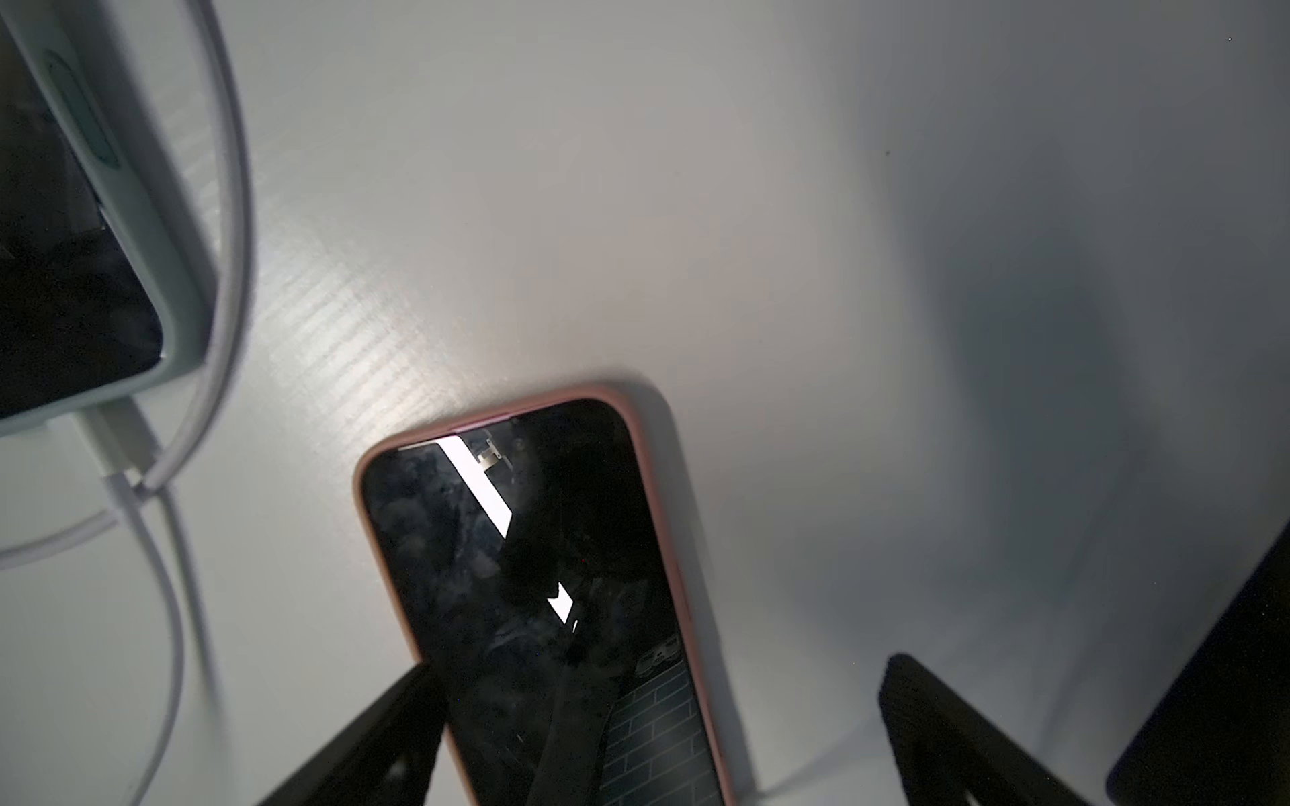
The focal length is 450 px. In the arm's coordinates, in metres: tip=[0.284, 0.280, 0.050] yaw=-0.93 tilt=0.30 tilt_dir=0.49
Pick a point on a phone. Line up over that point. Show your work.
Phone: pixel (543, 613)
Spot straight below the gripper: (648, 598)
Gap right in the image ≈ -0.028 m
Gap up in the image ≈ -0.004 m
Image right, in the arm's axes = (cos(yaw), sin(yaw)) = (cos(-0.93), sin(-0.93)) = (0.598, -0.802)
Image up, in the arm's axes = (-sin(yaw), cos(yaw)) = (0.802, 0.598)
Move = gap right × image right + gap up × image up = -0.028 × (0.598, -0.802) + (-0.004) × (0.802, 0.598) = (-0.020, 0.020) m
Goal = tip + move = (0.284, 0.280) + (-0.020, 0.020) = (0.264, 0.300) m
Distance to move = √((-0.020)² + 0.020²) = 0.028 m
Lined up before the move (within 0.02 m)? 0.028 ≥ 0.02, so no
